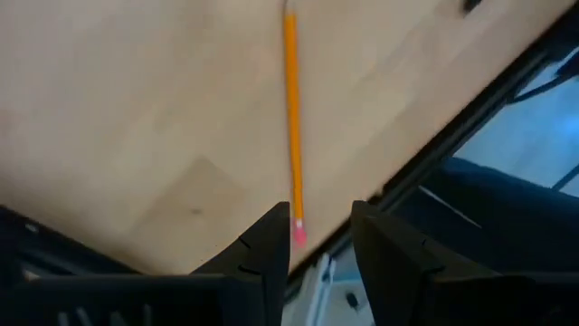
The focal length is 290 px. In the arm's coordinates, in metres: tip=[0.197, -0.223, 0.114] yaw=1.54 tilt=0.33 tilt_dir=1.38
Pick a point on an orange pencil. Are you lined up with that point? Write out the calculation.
Orange pencil: at (291, 118)
Where the gripper would land: (252, 129)
Offset right in the image ≈ 0.029 m
Offset up in the image ≈ 0.007 m
Image right, in the arm's axes = (cos(yaw), sin(yaw)) = (cos(1.54), sin(1.54)) = (0.031, 1.000)
Image up, in the arm's axes = (-sin(yaw), cos(yaw)) = (-1.000, 0.031)
Move = offset right × image right + offset up × image up = 0.029 × (0.031, 1.000) + 0.007 × (-1.000, 0.031) = (-0.006, 0.029) m
Target = tip + move = (0.197, -0.223) + (-0.006, 0.029) = (0.191, -0.194) m
Length of the move = √((-0.006)² + 0.029²) = 0.030 m
Lined up (within 0.02 m)? 0.030 ≥ 0.02, so no
